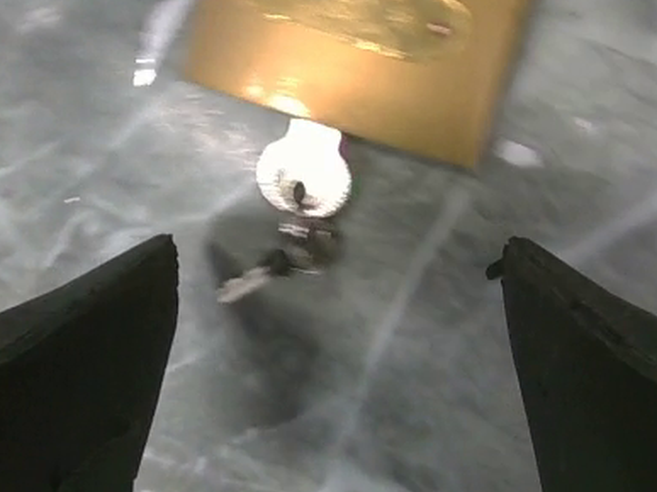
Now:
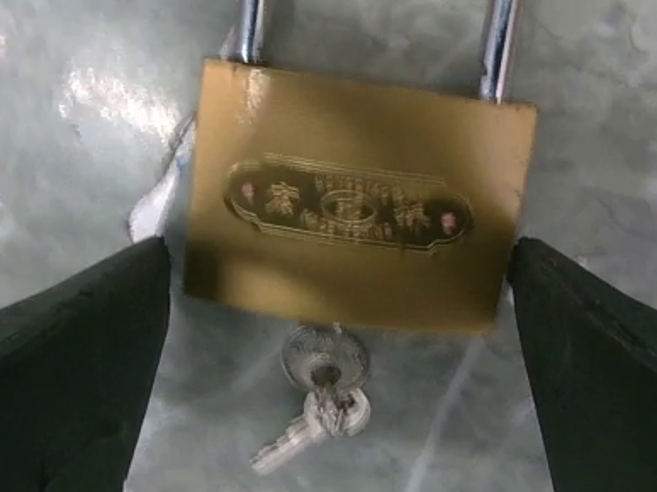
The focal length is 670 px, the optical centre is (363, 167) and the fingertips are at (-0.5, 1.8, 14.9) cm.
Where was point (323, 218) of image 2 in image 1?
[320, 10]
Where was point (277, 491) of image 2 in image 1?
[239, 333]
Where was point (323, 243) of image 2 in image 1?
[316, 35]
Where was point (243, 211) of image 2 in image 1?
out of view
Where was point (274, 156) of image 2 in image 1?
out of view
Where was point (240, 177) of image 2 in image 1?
out of view
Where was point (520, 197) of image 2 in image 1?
[519, 23]
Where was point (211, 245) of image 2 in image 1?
[207, 26]
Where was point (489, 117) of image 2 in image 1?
out of view
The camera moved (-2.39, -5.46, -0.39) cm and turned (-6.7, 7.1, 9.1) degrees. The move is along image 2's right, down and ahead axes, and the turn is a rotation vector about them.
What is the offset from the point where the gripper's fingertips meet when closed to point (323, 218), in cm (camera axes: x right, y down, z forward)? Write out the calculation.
Match in image 1: (320, 10)
Lens distortion: small
Without the rotation = (320, 10) rotated by (6.7, -7.1, -9.1) degrees = (201, -63)
Disparity in y = -63 - 218 = -281 px
Pixels from centre = -63 - 167 = -230 px
Depth = (focal length * move down - pixels from centre * move ahead) / disparity = (670 * (-5.46) - (-230) * (-0.39)) / (-281) = (-3658.2 - 89.7) / (-281) = -3747.9 / (-281) = 13.3 cm
Right of the camera = (x - centre x) * depth / focal length = (323 - 363) * 13.3 / 670 = -0.8 cm
Down from the camera = (y - centre y) * depth / focal length = (218 - 167) * 13.3 / 670 = 1.0 cm
Offset = (right, down, depth) - fingertips = (-0.8, 1.0, 13.3) - (-0.5, 1.8, 14.9) = (-0.3, -0.8, -1.6) cm
Would closing now pinch that exact spot? maybe
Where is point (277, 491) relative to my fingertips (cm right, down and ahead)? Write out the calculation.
Match in image 1: (239, 333)
Lens distortion: small
Without the rotation = (239, 333) rotated by (6.7, -7.1, -9.1) degrees = (177, 280)
Disparity in y = 280 - 491 = -211 px
Pixels from centre = 280 - 167 = 113 px
Depth = (focal length * move down - pixels from centre * move ahead) / disparity = (670 * (-5.46) - 113 * (-0.39)) / (-211) = (-3658.2 - (-44.07)) / (-211) = -3614.13 / (-211) = 17.1 cm
Right of the camera = (x - centre x) * depth / focal length = (277 - 363) * 17.1 / 670 = -2.2 cm
Down from the camera = (y - centre y) * depth / focal length = (491 - 167) * 17.1 / 670 = 8.3 cm
Offset = (right, down, depth) - fingertips = (-2.2, 8.3, 17.1) - (-0.5, 1.8, 14.9) = (-1.7, 6.5, 2.2) cm
Would closing now pinch that exact spot? no
